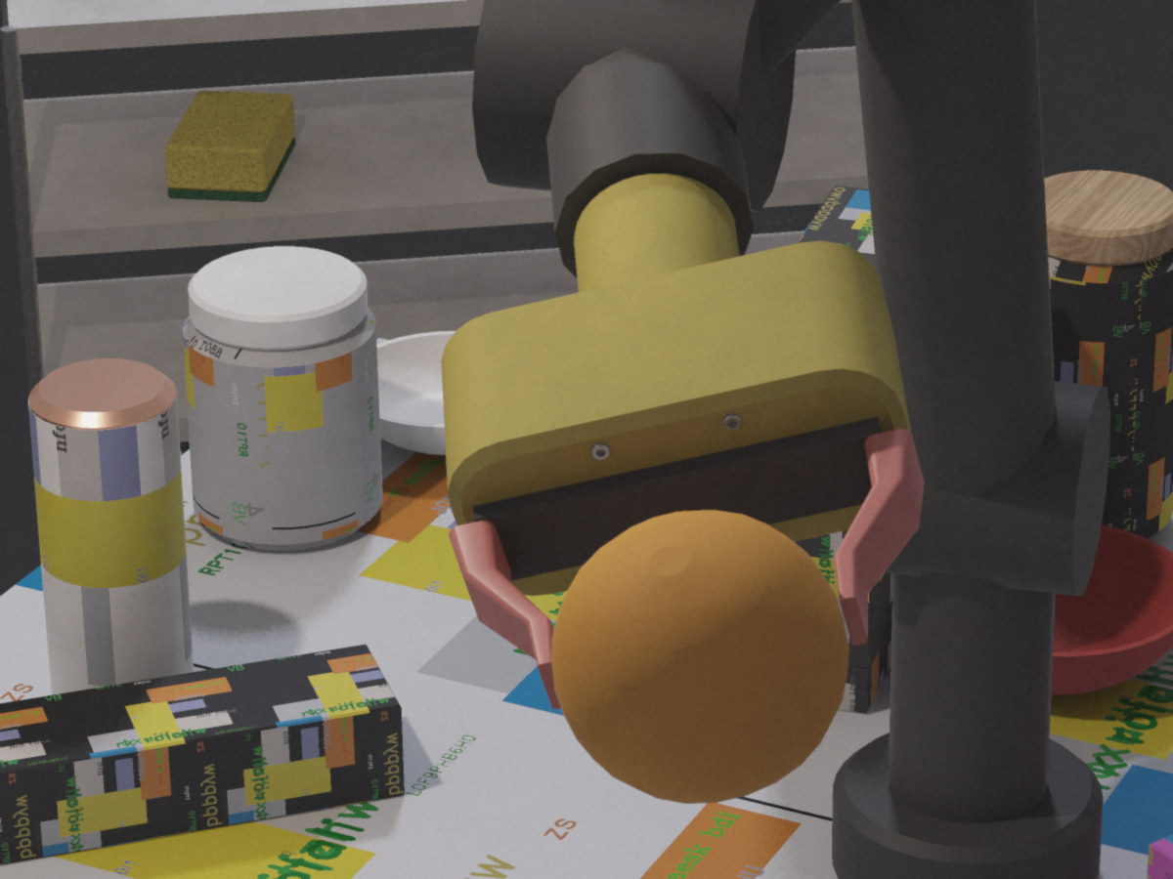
**Question:** How far is the jar at (282, 398) away from the can at (110, 523), in metres? Digits only.
**Answer:** 0.16

**Question:** By how much does the camera's distance to the spot at (188, 270) exceed its distance to the spot at (187, 345), in metres? Digits only.
**Answer:** 2.14

**Question:** I want to know how far the jar at (282, 398) is from the camera. (Unit: metres) Digits only.
**Answer:** 1.66

**Question:** Checking: how far is the can at (110, 523) from my camera right now, in metres? Digits only.
**Answer:** 1.52

**Question:** Could you estimate how far the spot at (24, 313) is from the camera, in metres? Digits only.
**Answer:** 2.56

**Question:** How much distance separates the camera from the spot at (886, 797), in metres? Digits only.
**Answer:** 1.45

**Question:** please estimate depth for the spot at (511, 446)
(Unit: metres) Digits only.
**Answer:** 1.07

